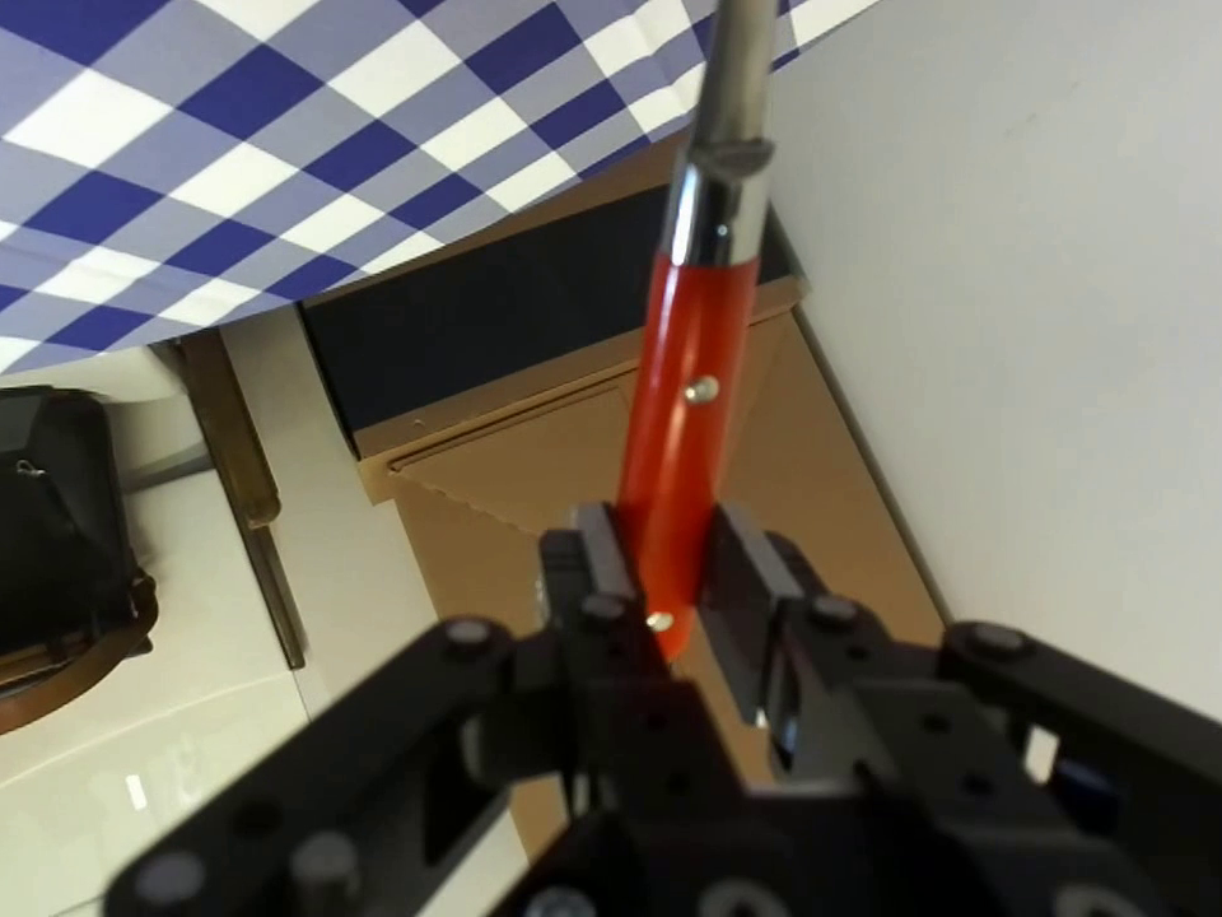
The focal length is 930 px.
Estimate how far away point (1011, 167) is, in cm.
72.9
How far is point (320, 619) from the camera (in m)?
1.327
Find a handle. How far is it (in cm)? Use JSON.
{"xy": [704, 297], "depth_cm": 13.1}
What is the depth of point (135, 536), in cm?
130.9
